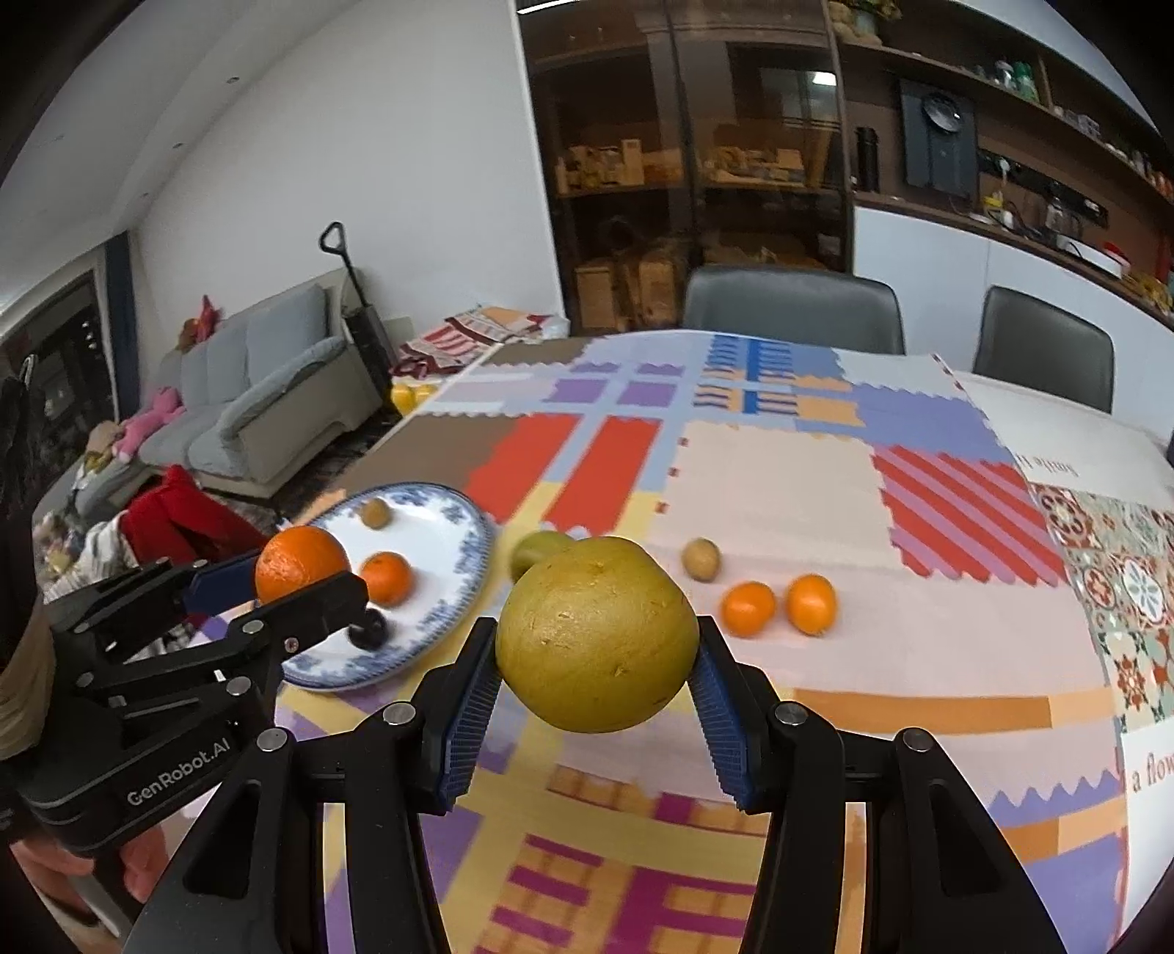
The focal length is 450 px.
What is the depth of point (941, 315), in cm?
82.1
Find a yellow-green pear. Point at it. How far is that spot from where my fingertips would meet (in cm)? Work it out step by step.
Where the fingertips would meet: at (598, 631), depth: about 12.9 cm
Yellow-green pear: at (596, 644), depth: about 9.0 cm
Forward = object depth - fingertip depth = 9.0 - 12.9 = -3.9 cm
Right of the fingertips: about -0.1 cm
Down from the fingertips: about -0.8 cm
Total distance = sqrt(forward^2 + right^2 + down^2) = sqrt((-3.9)^2 + (-0.1)^2 + (-0.8)^2) = 4.0 cm
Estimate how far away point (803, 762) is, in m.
0.061
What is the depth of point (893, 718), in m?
0.190
